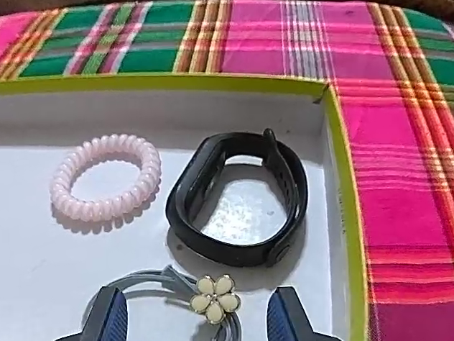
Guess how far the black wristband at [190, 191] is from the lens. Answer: I'd estimate 18.0 centimeters.
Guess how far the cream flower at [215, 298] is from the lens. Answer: I'd estimate 14.9 centimeters.
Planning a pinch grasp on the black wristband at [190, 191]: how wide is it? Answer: 5.4 centimeters wide.
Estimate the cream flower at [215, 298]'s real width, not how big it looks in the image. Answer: Probably around 1.6 centimeters.
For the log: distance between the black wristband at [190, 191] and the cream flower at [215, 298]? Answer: It comes to 4.9 centimeters.
